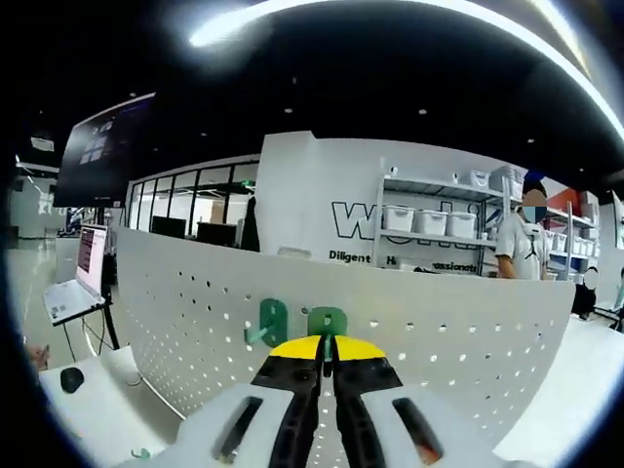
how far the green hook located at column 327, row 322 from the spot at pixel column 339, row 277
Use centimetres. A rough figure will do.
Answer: 3 cm.
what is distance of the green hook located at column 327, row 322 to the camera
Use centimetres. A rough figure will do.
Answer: 12 cm.
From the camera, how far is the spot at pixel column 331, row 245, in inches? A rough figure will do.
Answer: 105 in.
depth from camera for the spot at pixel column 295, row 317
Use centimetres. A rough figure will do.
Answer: 15 cm.
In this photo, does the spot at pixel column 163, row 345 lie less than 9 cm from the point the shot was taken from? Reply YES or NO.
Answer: NO.
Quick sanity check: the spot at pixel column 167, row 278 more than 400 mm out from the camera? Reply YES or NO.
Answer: NO.
